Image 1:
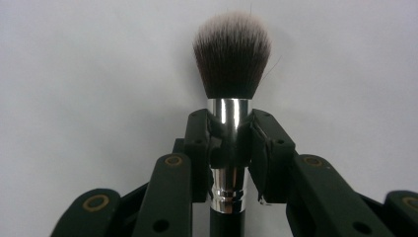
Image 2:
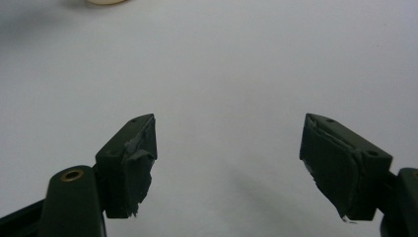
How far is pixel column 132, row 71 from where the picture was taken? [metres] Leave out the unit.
0.225
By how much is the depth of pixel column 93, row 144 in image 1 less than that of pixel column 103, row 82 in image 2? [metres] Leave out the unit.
0.099
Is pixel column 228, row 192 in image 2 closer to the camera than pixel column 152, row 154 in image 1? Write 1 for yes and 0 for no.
0
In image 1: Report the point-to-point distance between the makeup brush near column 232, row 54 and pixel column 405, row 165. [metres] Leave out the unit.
0.114
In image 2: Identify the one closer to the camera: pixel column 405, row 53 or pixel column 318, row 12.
pixel column 405, row 53
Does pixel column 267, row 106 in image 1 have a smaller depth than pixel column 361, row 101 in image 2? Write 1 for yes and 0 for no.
1
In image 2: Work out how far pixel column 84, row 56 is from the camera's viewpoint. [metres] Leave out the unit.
0.250
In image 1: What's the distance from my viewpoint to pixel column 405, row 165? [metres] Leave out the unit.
0.114
